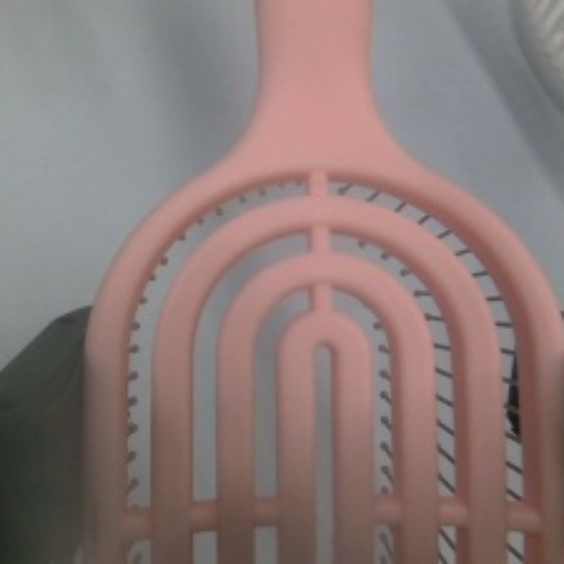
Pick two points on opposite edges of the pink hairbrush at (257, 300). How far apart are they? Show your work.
Physical span ≈ 6.3 cm
Endpoints: (96, 300), (555, 300)
Span in pixels = 555 − 96 = 459 px
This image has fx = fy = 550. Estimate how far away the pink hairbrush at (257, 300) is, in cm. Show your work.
Depth = focal length × physical span ÷ span in pixels = 550 × 6.3 ÷ 459 = 7.5 cm
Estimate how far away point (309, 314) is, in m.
0.074
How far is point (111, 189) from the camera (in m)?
0.203
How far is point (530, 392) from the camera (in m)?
0.071
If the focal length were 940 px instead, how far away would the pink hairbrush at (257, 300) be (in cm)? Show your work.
Depth = focal length × physical span ÷ span in pixels = 940 × 6.3 ÷ 459 = 12.9 cm
